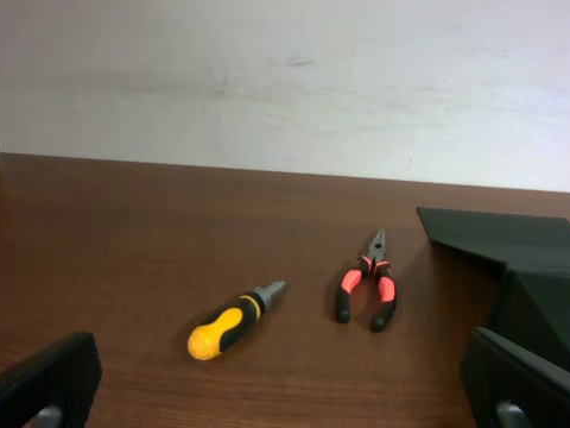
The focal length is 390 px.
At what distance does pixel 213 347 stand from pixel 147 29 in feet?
1.543

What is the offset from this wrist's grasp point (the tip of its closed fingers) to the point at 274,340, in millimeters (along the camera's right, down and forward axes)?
(-7, 71, 223)

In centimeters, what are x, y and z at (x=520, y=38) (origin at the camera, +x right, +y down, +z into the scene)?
(31.4, -23.3, 51.2)

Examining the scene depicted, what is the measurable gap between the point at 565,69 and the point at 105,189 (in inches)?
26.05

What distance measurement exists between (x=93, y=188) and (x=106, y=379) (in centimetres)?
34.5

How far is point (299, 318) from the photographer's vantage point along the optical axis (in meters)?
0.344

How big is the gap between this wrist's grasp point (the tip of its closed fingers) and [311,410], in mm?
200

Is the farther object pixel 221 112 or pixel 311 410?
pixel 221 112

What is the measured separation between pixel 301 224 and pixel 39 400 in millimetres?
420

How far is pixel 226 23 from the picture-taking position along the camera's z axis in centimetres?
53.4

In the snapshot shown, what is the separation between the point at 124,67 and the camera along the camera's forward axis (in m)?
0.573

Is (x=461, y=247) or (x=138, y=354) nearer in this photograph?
(x=138, y=354)

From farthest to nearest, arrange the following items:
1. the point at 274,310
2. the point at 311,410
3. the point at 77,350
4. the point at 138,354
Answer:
the point at 274,310
the point at 138,354
the point at 311,410
the point at 77,350

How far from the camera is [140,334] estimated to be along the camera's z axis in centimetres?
31.7

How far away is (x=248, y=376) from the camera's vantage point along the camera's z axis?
0.943 feet

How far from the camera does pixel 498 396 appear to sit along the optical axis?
8.2 cm

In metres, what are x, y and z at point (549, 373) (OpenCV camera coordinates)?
(0.048, 0.029, 0.069)

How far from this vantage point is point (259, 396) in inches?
10.75

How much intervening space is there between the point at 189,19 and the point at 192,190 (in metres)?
0.239

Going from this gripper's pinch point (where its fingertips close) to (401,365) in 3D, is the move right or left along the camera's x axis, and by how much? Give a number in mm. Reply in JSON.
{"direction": "right", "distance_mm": 94}

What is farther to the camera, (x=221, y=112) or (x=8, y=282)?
(x=221, y=112)

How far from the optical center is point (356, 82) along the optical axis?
0.555 m

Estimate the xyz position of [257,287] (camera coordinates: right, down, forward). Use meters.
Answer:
(-0.025, 0.065, 0.344)

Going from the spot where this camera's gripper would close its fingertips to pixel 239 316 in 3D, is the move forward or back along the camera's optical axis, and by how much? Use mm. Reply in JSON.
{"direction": "forward", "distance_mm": 207}

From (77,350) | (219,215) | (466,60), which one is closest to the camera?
(77,350)

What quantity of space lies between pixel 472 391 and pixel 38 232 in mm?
485

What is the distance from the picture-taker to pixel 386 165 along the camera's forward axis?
610 millimetres
